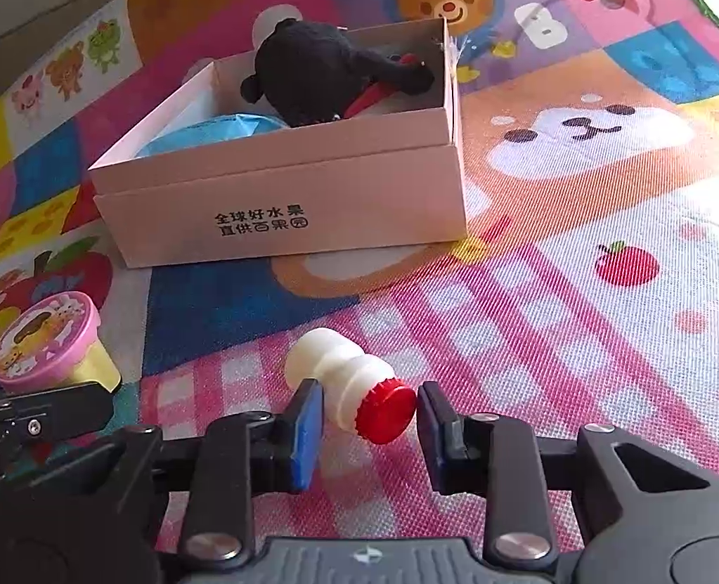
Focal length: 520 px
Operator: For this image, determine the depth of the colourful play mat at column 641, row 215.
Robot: That's 234mm.
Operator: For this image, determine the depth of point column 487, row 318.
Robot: That's 207mm.
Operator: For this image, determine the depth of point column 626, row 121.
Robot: That's 311mm.
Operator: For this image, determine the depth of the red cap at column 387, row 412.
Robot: That's 136mm.
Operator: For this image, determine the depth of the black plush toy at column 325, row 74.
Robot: That's 312mm.
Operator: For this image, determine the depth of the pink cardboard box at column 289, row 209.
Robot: That's 251mm.
